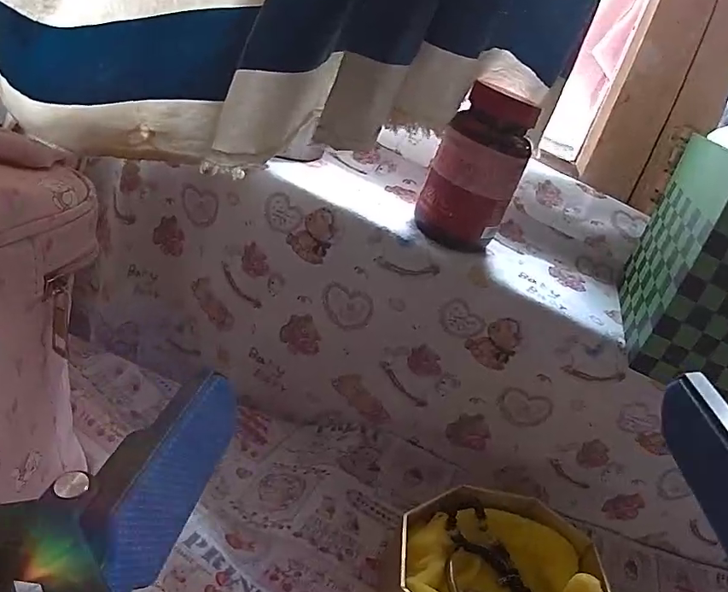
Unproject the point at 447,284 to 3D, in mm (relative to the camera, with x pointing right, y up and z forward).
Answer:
(50, 7, 314)

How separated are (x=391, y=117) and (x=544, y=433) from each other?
0.224 meters

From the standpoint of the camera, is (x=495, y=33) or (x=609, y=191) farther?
(x=609, y=191)

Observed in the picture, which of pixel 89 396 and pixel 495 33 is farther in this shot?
pixel 89 396

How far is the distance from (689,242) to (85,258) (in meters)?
0.296

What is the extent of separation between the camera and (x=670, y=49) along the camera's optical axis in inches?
13.54

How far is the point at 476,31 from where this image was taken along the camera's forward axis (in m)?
0.235

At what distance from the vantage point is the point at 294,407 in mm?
398

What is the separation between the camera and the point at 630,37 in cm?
37.2

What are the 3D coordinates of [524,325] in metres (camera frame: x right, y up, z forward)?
(0.096, -0.019, 0.305)

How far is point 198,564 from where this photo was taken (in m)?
0.233

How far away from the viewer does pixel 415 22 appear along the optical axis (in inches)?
8.65

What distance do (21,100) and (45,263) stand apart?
0.808 ft

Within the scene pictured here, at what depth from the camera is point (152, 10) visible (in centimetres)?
28.7

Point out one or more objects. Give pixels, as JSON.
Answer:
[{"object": "thin metal bangle", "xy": [461, 585]}]

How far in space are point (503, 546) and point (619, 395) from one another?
0.118m

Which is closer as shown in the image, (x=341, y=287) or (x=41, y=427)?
(x=41, y=427)

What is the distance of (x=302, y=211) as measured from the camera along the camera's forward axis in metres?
0.333
